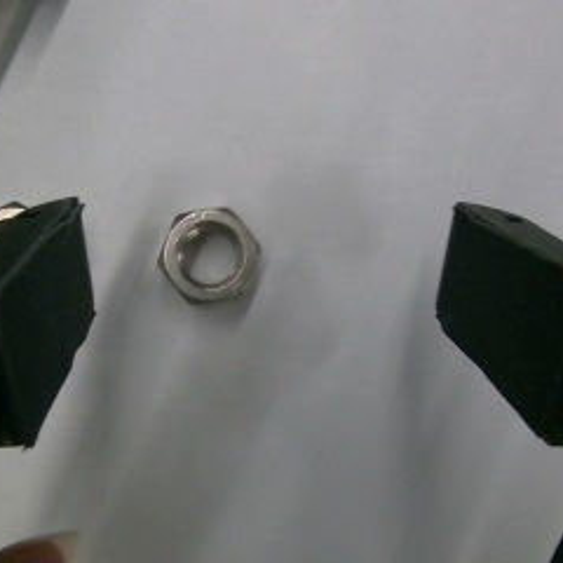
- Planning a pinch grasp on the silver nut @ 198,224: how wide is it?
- 2.3 cm
